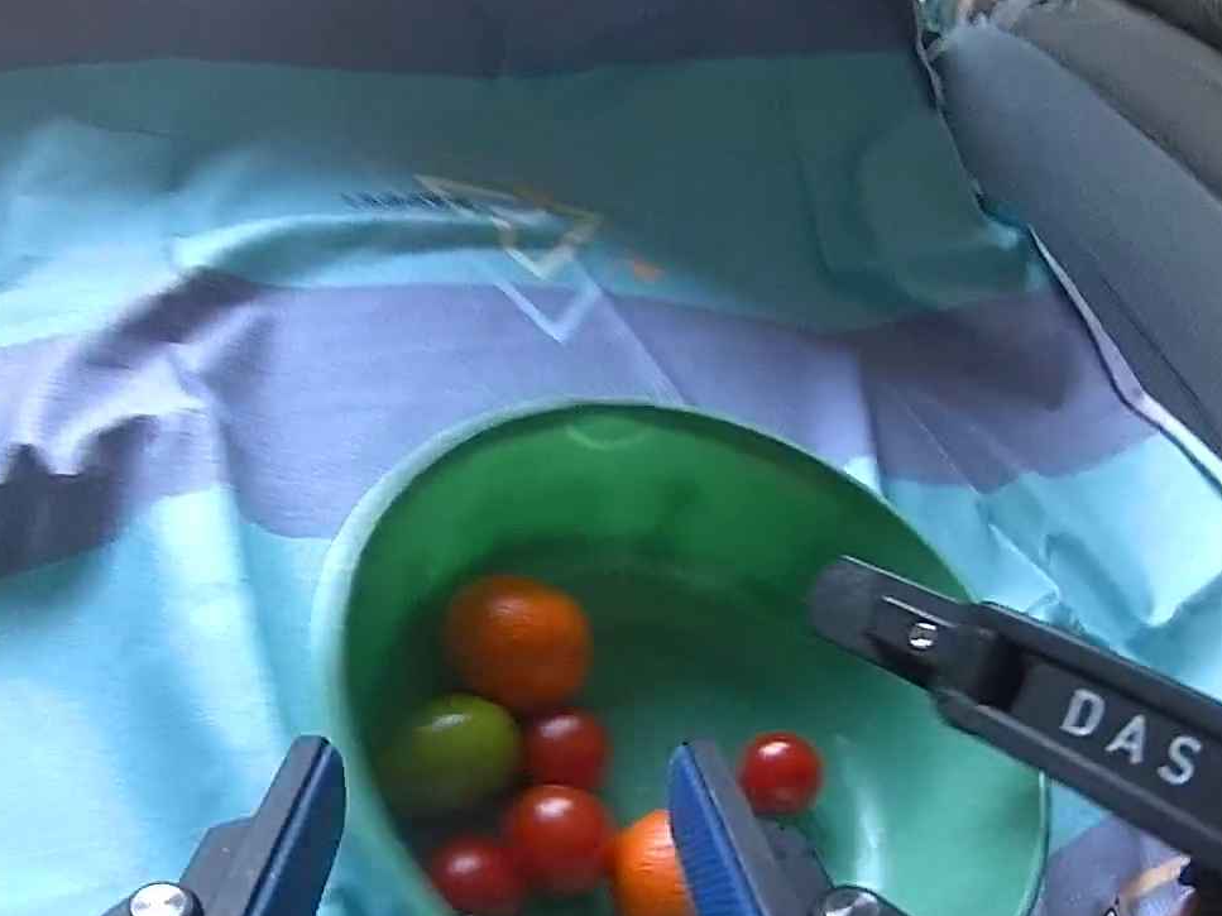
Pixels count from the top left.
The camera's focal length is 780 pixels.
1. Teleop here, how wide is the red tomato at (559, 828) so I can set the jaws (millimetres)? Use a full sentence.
The red tomato at (559, 828) measures 29 mm across.
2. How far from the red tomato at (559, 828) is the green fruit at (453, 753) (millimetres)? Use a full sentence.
The straight-line distance between the green fruit at (453, 753) and the red tomato at (559, 828) is 35 mm.
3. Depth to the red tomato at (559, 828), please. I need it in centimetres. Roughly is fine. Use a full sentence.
In camera coordinates, the red tomato at (559, 828) has a depth of 20 cm.
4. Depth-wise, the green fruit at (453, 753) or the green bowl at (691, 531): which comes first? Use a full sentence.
Of the green bowl at (691, 531) and the green fruit at (453, 753), the one nearer the lens is the green fruit.
